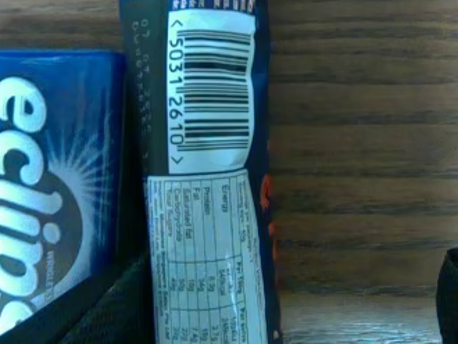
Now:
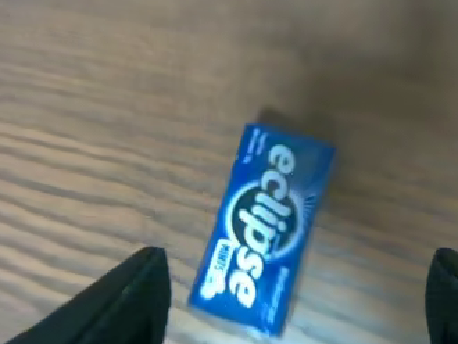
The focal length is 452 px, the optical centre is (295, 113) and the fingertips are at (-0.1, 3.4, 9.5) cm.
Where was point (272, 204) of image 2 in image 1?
[23, 197]
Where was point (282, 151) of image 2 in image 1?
[16, 90]
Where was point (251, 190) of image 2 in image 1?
out of view
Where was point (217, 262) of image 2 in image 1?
out of view
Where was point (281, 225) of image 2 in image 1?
[49, 232]
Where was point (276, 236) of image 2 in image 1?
[47, 255]
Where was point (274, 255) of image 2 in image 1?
[51, 292]
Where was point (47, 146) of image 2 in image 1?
out of view
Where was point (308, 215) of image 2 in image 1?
[98, 197]
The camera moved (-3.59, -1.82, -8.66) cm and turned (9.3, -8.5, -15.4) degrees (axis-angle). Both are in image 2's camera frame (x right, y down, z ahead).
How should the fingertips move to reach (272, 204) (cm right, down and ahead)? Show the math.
In image 1: (23, 197)
Lens distortion: small
With the camera's turn undone = (23, 197) rotated by (-9.3, 8.5, 15.4) degrees = (79, 201)
Disparity in x = 79 - 272 = -193 px
Pixels from centre = 79 - 295 = -216 px
Depth = (focal length * move right - pixels from centre * move ahead) / disparity = (452 * (-3.59) - (-216) * (-8.66)) / (-193) = (-1622.68 - 1870.56) / (-193) = -3493.24 / (-193) = 18.1 cm
Right of the camera = (x - centre x) * depth / focal length = (272 - 295) * 18.1 / 452 = -0.9 cm
Down from the camera = (y - centre y) * depth / focal length = (204 - 113) * 18.1 / 452 = 3.6 cm
Offset = (right, down, depth) - fingertips = (-0.9, 3.6, 18.1) - (-0.1, 3.4, 9.5) = (-0.8, 0.2, 8.6) cm
If I closed now, would that point be between the fingertips? no
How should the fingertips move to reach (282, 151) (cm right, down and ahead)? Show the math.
In image 1: (16, 90)
Lens distortion: small
With the camera's turn undone = (16, 90) rotated by (-9.3, 8.5, 15.4) degrees = (107, 103)
Disparity in x = 107 - 282 = -175 px
Pixels from centre = 107 - 295 = -188 px
Depth = (focal length * move right - pixels from centre * move ahead) / disparity = (452 * (-3.59) - (-188) * (-8.66)) / (-175) = (-1622.68 - 1628.08) / (-175) = -3250.76 / (-175) = 18.6 cm
Right of the camera = (x - centre x) * depth / focal length = (282 - 295) * 18.6 / 452 = -0.5 cm
Down from the camera = (y - centre y) * depth / focal length = (151 - 113) * 18.6 / 452 = 1.6 cm
Offset = (right, down, depth) - fingertips = (-0.5, 1.6, 18.6) - (-0.1, 3.4, 9.5) = (-0.4, -1.8, 9.1) cm
If I closed now, would that point be between the fingertips? no
